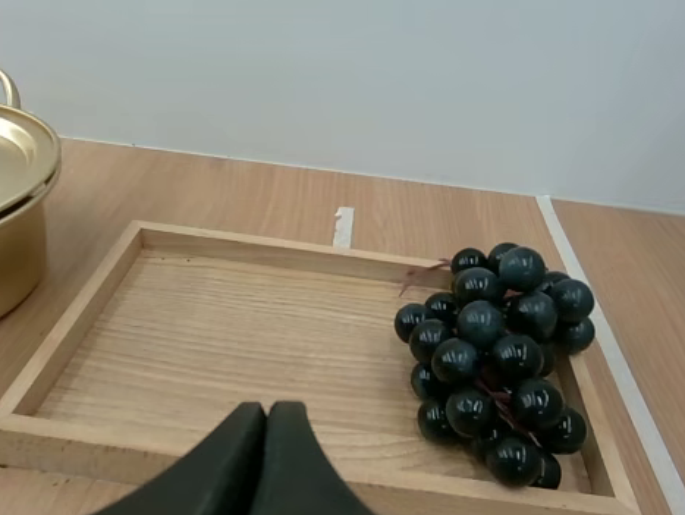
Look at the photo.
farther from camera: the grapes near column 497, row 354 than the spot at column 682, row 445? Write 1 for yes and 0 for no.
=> 0
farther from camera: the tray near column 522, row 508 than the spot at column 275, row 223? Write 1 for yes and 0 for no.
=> 0
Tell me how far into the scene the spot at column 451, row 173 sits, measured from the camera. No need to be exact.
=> Approx. 48 centimetres
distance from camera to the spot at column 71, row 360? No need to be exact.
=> Approx. 27 centimetres
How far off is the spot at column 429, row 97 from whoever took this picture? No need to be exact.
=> Approx. 44 centimetres
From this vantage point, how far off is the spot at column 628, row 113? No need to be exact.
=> Approx. 44 centimetres
